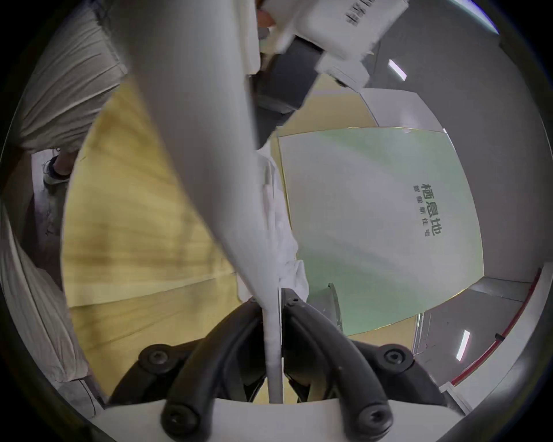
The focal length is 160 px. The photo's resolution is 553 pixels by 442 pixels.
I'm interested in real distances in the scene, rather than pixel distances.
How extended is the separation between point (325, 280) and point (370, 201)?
0.454 m

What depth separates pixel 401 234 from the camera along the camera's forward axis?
682 mm

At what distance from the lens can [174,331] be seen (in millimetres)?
80

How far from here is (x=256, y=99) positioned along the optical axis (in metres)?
0.101

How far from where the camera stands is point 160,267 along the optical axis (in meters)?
0.086

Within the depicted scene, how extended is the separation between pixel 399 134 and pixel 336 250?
0.874m

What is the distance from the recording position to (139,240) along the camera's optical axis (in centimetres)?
7.3

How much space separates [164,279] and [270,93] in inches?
5.67

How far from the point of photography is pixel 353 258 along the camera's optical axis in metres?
0.712

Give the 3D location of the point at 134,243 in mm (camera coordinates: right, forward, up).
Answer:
(-81, 69, -13)

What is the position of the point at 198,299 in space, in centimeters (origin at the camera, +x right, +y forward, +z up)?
(-6.4, 11.4, -6.3)

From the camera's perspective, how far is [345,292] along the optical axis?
2.263ft

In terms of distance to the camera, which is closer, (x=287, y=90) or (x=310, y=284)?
(x=287, y=90)

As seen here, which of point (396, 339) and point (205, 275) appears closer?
point (205, 275)

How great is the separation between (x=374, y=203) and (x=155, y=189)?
87.0 centimetres

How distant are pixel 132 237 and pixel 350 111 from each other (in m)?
1.212

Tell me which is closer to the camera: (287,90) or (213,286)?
(287,90)

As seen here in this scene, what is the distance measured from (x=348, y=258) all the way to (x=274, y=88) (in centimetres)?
76.5

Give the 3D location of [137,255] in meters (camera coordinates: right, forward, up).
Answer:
(-0.080, 0.070, -0.019)

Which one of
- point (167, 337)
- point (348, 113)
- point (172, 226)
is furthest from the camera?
point (348, 113)

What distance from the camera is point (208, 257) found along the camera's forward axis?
14.0 centimetres

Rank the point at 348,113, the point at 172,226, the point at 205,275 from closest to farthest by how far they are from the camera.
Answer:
the point at 172,226 < the point at 205,275 < the point at 348,113

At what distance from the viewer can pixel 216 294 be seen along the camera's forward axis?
0.139m
